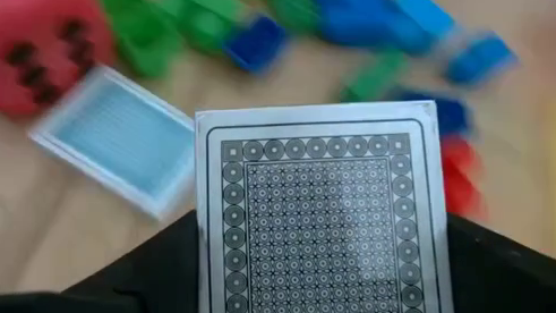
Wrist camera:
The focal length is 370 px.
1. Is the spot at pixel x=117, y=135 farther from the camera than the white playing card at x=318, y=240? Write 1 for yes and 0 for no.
1
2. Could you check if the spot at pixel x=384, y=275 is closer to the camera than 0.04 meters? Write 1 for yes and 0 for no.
0
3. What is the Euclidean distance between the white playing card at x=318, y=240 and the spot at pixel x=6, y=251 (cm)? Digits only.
21.0
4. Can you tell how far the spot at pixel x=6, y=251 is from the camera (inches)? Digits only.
8.4
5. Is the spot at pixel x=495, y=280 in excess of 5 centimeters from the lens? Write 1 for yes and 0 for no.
1
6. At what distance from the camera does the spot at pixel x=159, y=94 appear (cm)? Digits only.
25.8
